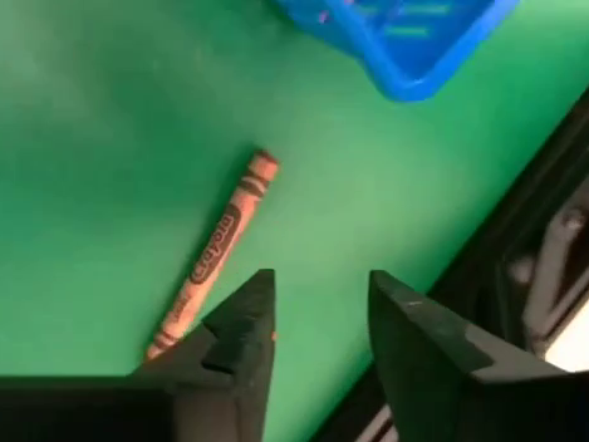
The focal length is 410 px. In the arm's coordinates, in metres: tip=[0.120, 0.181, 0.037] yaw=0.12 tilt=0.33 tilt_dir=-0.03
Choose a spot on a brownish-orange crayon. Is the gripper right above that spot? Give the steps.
Brownish-orange crayon: pixel (211, 251)
Going straight down, the gripper lands at: (280, 227)
Gap right in the picture ≈ -0.027 m
Gap up in the picture ≈ -0.003 m
Picture right, in the arm's axes = (cos(yaw), sin(yaw)) = (cos(0.12), sin(0.12)) = (0.993, 0.120)
Picture up, in the arm's axes = (-sin(yaw), cos(yaw)) = (-0.120, 0.993)
Move = gap right × picture right + gap up × picture up = -0.027 × (0.993, 0.120) + (-0.003) × (-0.120, 0.993) = (-0.026, -0.006) m
New position = tip + move = (0.120, 0.181) + (-0.026, -0.006) = (0.094, 0.175) m
Length of the move = √((-0.026)² + (-0.006)²) = 0.027 m
Lined up (within 0.02 m)? 0.027 ≥ 0.02, so no
